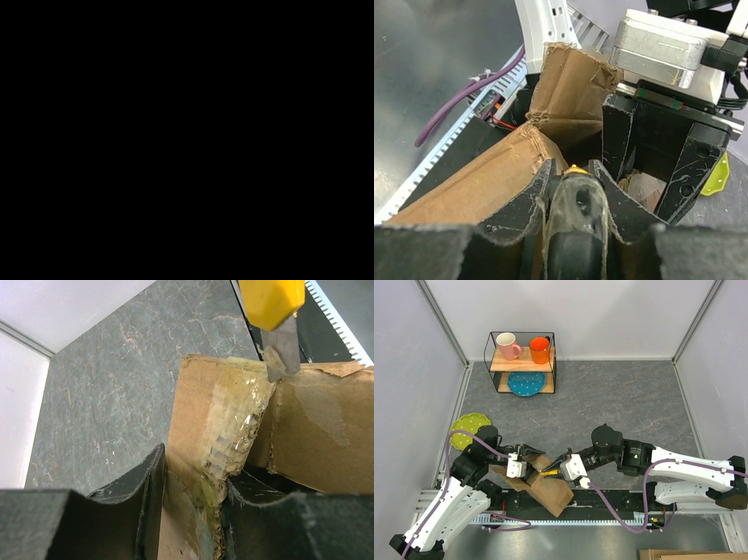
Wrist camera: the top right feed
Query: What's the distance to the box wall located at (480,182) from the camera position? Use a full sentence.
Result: Looking through the camera, the box wall located at (480,182) is about 21.8 centimetres away.
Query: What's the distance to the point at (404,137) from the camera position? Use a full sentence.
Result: Looking through the camera, the point at (404,137) is about 43.2 centimetres away.
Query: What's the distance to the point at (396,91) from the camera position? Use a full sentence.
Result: Looking through the camera, the point at (396,91) is about 45.2 centimetres away.
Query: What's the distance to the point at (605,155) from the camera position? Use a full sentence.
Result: Looking through the camera, the point at (605,155) is about 22.3 centimetres away.
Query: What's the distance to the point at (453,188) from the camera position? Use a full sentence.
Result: Looking through the camera, the point at (453,188) is about 23.2 centimetres away.
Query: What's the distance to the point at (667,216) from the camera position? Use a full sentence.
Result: Looking through the camera, the point at (667,216) is about 21.4 centimetres away.
